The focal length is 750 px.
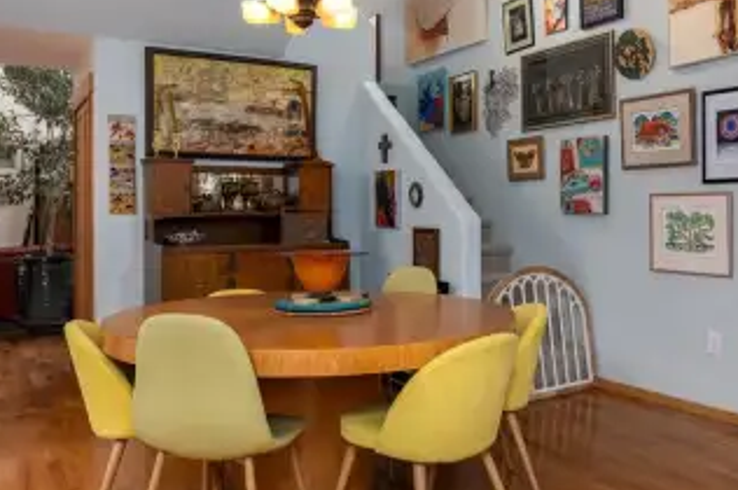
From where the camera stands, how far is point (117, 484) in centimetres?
327

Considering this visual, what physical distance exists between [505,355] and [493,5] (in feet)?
13.2

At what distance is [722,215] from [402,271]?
1798 millimetres

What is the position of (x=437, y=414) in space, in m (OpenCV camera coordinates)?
(0.20, 0.49, 2.16)

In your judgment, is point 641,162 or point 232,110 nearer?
point 641,162

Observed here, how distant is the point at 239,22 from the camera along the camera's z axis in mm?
5532

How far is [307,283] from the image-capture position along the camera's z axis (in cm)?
307

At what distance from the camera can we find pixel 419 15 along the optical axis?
6.43 metres

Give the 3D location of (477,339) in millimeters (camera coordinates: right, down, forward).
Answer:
(323, 276, 2189)

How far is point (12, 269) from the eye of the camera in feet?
24.1

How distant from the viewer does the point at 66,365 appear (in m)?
5.81

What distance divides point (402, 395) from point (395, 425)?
0.10 meters

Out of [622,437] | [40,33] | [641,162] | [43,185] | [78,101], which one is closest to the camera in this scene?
[622,437]

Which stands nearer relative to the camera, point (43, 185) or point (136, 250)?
point (136, 250)

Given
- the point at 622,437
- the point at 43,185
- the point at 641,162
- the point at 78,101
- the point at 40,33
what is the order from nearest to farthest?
the point at 622,437 → the point at 641,162 → the point at 40,33 → the point at 78,101 → the point at 43,185

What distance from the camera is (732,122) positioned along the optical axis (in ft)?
12.9

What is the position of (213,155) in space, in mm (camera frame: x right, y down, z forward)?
(-1196, -705, 5855)

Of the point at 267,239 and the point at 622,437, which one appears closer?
the point at 622,437

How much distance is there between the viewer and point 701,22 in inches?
160

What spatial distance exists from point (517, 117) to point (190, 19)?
8.08 feet

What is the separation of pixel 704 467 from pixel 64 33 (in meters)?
4.87

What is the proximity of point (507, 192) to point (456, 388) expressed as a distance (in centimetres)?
363

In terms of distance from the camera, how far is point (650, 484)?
3112mm
